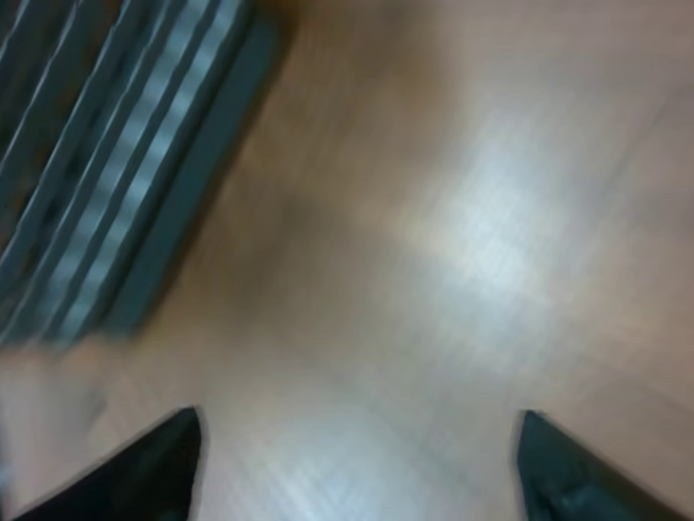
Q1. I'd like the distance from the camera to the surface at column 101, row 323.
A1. 382 millimeters

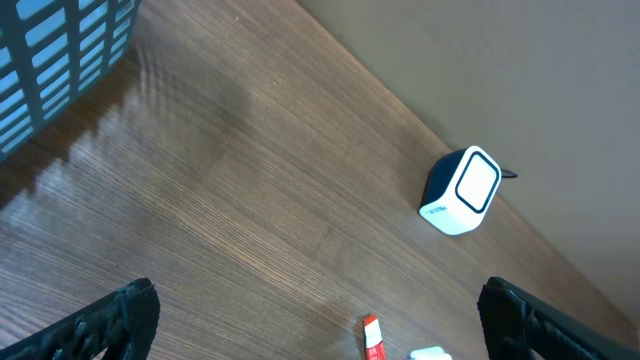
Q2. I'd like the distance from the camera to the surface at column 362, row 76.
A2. 542 millimeters

